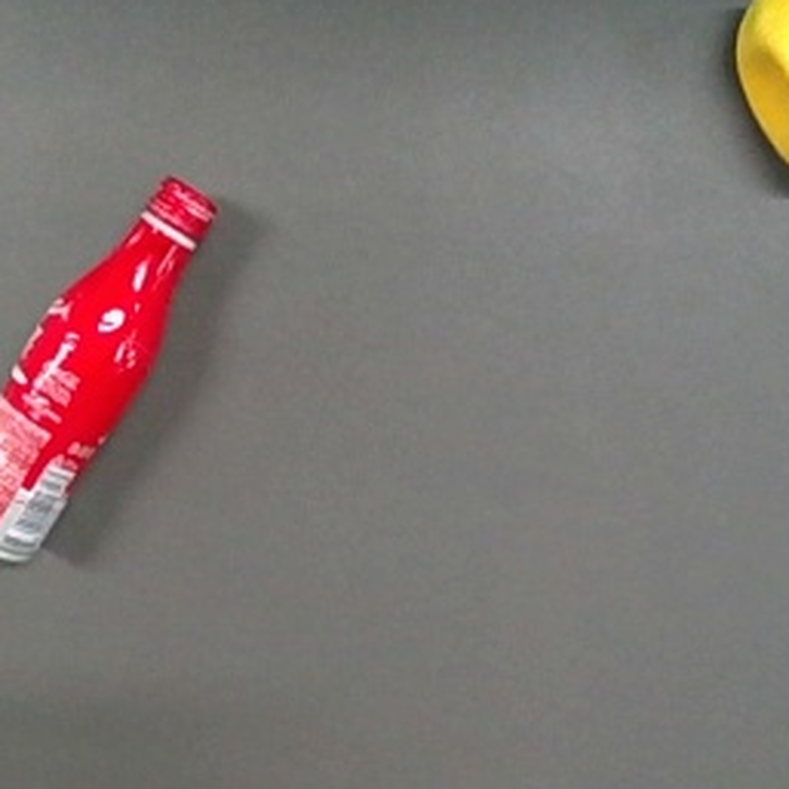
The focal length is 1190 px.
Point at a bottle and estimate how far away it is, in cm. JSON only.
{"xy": [90, 351], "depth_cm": 52.1}
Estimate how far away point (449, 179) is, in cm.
54.1
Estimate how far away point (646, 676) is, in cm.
57.5
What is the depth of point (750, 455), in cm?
55.4
